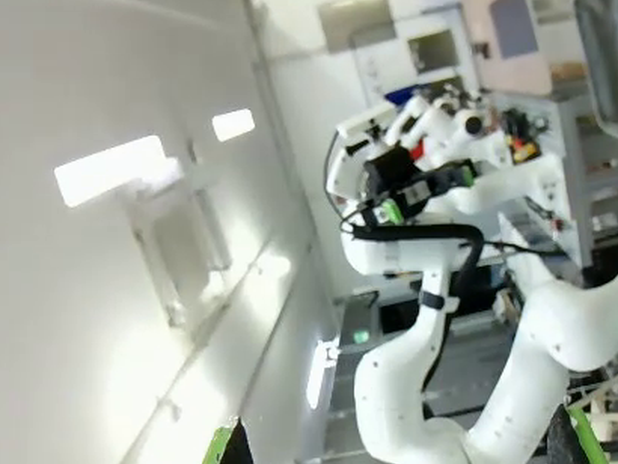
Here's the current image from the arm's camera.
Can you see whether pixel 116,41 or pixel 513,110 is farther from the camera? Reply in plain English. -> Pixel 116,41 is further.
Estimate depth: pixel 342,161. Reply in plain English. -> The depth is 0.75 meters.
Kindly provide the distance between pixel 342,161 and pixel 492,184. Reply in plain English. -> Close to 1.23 meters.
